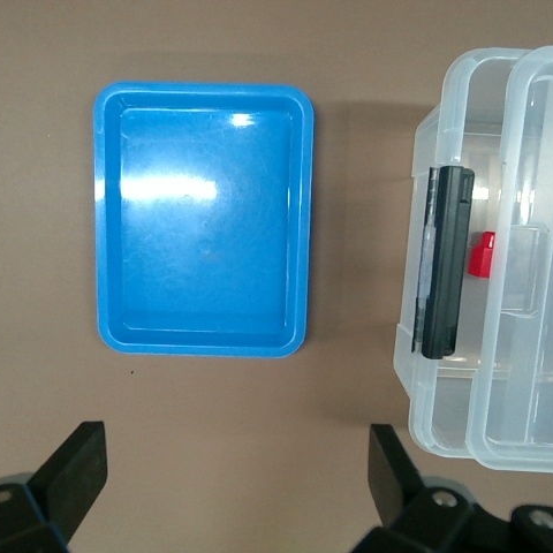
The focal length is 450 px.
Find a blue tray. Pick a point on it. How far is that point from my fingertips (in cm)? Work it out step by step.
Where the fingertips would meet: at (237, 450), depth ≈ 16.4 cm
Blue tray: at (204, 164), depth ≈ 56.5 cm
Forward = object depth − fingertip depth = 56.5 − 16.4 = 40.1 cm
Right of the fingertips ≈ -6.6 cm
Down from the fingertips ≈ -21.1 cm
Straight-line distance = √(forward² + right² + down²) = √(40.1² + (-6.6)² + (-21.1)²) = 45.8 cm
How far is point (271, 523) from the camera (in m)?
0.64
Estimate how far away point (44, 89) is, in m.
0.55
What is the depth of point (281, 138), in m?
0.56
